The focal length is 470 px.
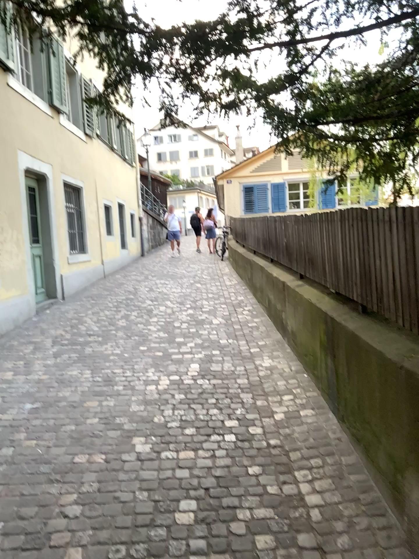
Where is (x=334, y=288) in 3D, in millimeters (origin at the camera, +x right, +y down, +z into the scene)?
(924, 78, 3490)

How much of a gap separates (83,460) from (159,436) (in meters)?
0.52

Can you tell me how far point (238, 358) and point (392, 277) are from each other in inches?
100

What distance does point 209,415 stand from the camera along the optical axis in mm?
3414

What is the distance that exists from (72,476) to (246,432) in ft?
3.73

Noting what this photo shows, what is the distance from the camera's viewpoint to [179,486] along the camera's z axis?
251 cm

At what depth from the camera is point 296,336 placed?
4.44m

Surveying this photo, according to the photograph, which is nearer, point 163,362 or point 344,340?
point 344,340

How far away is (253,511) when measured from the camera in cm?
231

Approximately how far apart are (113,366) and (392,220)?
3116 millimetres

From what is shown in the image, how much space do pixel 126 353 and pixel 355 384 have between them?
2862mm

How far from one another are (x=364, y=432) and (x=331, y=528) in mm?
559

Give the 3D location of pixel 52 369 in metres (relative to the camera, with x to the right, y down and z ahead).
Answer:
(-1.51, 0.87, 4.46)

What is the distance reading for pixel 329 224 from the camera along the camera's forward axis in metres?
3.32

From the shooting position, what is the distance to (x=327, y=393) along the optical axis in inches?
134

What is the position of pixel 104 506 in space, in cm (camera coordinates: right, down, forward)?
(-54, 116, 237)

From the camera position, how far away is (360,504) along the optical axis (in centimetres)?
229

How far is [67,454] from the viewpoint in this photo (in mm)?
2877

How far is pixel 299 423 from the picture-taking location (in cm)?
318
